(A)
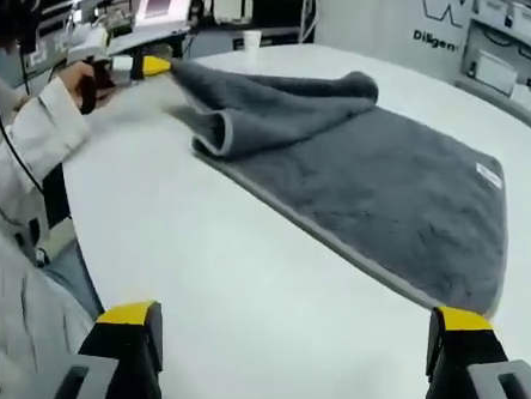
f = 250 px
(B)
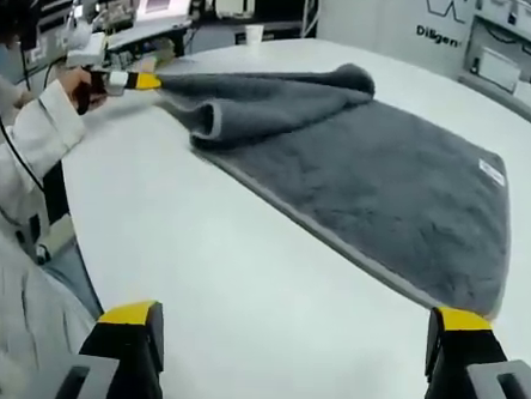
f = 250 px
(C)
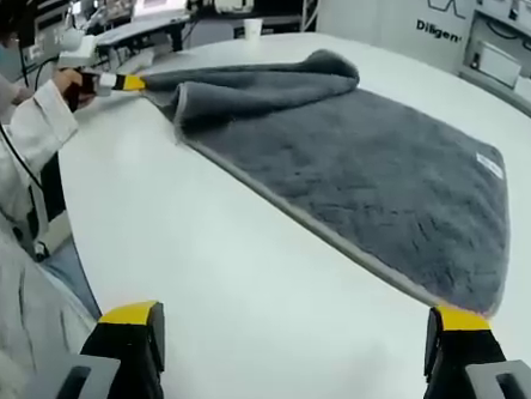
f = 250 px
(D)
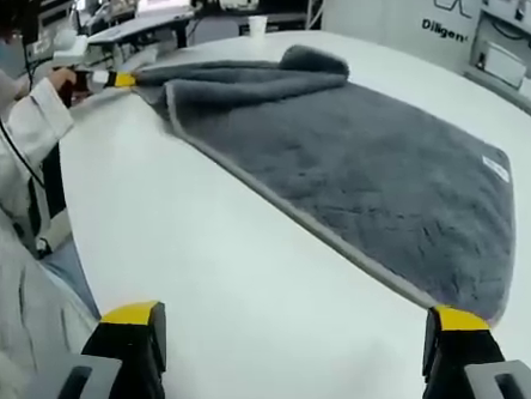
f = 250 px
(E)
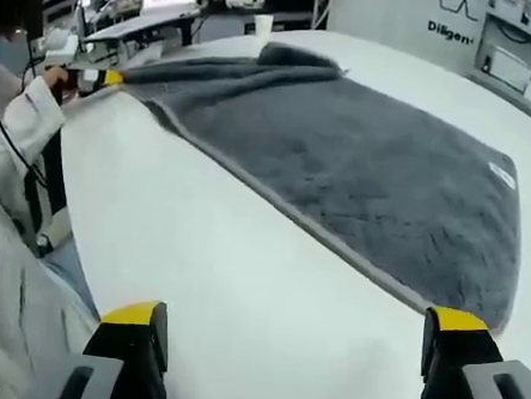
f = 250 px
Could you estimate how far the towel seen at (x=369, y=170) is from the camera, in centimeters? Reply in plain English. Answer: The photo places the towel seen at (x=369, y=170) at a depth of 24 cm.
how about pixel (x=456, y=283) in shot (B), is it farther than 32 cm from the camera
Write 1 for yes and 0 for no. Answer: 0
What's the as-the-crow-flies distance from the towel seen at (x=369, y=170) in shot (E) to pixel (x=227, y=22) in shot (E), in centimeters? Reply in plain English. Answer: The vector from the towel seen at (x=369, y=170) in shot (E) to pixel (x=227, y=22) in shot (E) has a length of 251 cm.
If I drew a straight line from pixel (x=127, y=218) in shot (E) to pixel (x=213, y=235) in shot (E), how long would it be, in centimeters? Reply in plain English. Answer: Going straight from pixel (x=127, y=218) in shot (E) to pixel (x=213, y=235) in shot (E) covers 9 cm.
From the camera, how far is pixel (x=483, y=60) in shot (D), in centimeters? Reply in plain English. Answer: From where the picture was taken, pixel (x=483, y=60) in shot (D) is about 129 cm away.
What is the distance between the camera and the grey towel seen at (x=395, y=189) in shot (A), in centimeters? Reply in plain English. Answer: The distance between the lens and the grey towel seen at (x=395, y=189) in shot (A) is 25 cm.
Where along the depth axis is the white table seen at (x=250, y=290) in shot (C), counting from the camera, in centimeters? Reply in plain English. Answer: The estimated depth of the white table seen at (x=250, y=290) in shot (C) from the camera is 17 cm.
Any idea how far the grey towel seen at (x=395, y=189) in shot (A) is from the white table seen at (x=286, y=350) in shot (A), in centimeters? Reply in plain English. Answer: The distance separating the grey towel seen at (x=395, y=189) in shot (A) and the white table seen at (x=286, y=350) in shot (A) is roughly 20 cm.
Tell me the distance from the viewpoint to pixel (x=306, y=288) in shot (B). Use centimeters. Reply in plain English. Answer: Looking through the camera, pixel (x=306, y=288) in shot (B) is about 17 cm away.
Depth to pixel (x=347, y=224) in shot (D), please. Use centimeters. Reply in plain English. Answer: The estimated depth of pixel (x=347, y=224) in shot (D) from the camera is 19 cm.
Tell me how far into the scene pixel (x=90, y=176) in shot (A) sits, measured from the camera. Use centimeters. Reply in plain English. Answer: The depth of pixel (x=90, y=176) in shot (A) is 27 cm.
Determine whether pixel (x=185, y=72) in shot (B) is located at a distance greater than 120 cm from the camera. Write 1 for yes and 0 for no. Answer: 0
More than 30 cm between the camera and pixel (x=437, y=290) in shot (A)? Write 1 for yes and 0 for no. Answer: 0
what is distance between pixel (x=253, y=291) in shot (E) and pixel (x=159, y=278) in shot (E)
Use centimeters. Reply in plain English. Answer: The straight-line distance between pixel (x=253, y=291) in shot (E) and pixel (x=159, y=278) in shot (E) is 7 cm.
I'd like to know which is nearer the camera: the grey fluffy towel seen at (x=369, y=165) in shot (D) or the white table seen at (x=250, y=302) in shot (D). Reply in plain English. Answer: Looking at the grey fluffy towel seen at (x=369, y=165) in shot (D) and the white table seen at (x=250, y=302) in shot (D), what sits nearer the lens is the white table.
